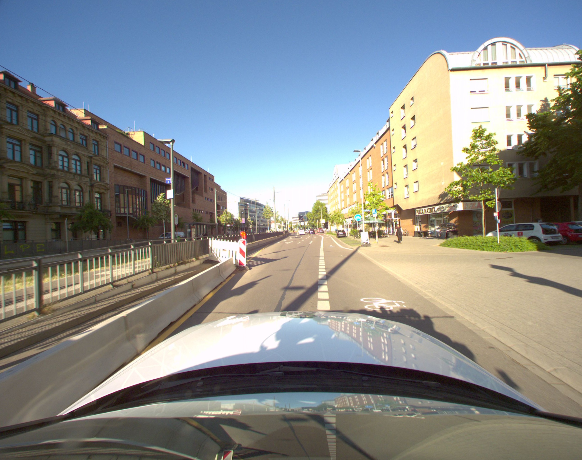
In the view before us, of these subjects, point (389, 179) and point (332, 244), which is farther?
point (389, 179)

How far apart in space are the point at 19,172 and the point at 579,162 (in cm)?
4816

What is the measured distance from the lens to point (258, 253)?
1506cm

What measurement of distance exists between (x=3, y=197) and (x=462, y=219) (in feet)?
149

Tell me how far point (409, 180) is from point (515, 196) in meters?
10.6

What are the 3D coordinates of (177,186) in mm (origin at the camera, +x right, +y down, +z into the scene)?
(-29842, -10499, 55167)

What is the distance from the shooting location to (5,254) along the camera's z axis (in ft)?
37.9

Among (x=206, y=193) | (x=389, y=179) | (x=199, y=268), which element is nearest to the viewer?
(x=199, y=268)

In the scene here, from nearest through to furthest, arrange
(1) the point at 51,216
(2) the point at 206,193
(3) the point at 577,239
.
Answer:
1. (3) the point at 577,239
2. (1) the point at 51,216
3. (2) the point at 206,193

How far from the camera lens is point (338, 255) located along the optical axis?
1353 centimetres

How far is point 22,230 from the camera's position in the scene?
22.8 m

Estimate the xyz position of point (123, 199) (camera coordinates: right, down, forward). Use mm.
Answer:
(-32211, -5419, 40899)

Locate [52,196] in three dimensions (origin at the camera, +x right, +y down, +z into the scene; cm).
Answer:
(-2880, -378, 2589)

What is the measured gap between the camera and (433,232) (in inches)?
1057

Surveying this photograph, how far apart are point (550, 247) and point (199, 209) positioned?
67430mm

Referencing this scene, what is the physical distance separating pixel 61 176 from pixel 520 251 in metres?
42.1

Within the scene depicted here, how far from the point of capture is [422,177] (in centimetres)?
2592

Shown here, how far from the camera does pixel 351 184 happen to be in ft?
205

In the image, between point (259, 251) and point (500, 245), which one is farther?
point (259, 251)

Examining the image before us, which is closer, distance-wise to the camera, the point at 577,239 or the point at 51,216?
the point at 577,239

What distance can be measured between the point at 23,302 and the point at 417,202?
3122 cm

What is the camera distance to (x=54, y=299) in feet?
13.0

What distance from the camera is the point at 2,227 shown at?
21.1 m
